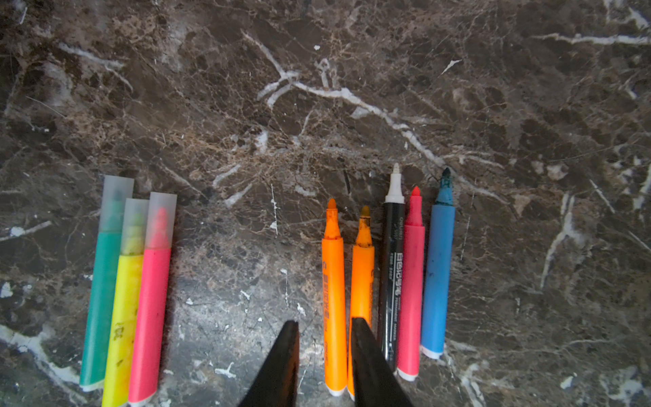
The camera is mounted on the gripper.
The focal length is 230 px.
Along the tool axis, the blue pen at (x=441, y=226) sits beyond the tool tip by 71mm.
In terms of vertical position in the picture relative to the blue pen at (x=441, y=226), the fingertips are further down.
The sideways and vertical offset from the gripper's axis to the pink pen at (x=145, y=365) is 119mm to the left and 69mm down.
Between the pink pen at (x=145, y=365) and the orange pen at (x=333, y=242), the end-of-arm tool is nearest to the orange pen.
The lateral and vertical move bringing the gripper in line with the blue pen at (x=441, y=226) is 79mm to the right and 4mm up.
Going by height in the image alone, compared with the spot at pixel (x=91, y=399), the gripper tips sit higher.
